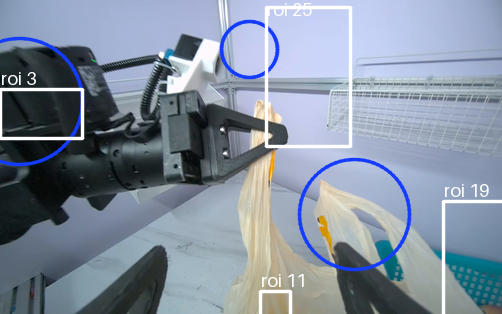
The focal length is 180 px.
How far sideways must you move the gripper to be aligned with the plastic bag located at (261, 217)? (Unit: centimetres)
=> 1.3 centimeters right
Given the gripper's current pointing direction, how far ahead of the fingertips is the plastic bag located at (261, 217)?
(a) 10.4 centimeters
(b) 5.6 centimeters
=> b
